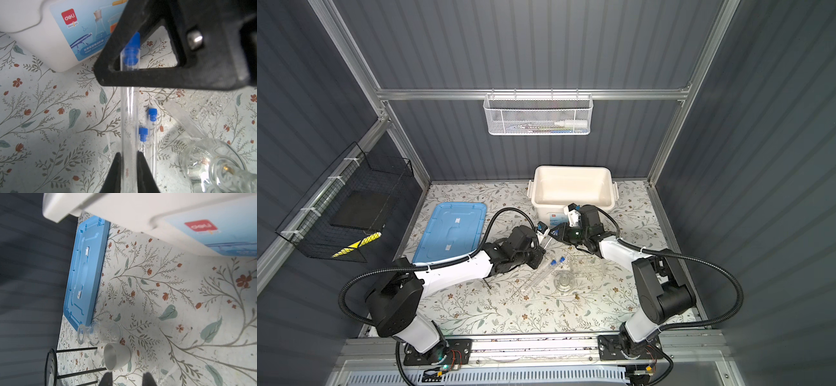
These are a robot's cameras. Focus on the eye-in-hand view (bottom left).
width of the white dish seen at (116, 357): 51 millimetres.
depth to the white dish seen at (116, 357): 240 millimetres.
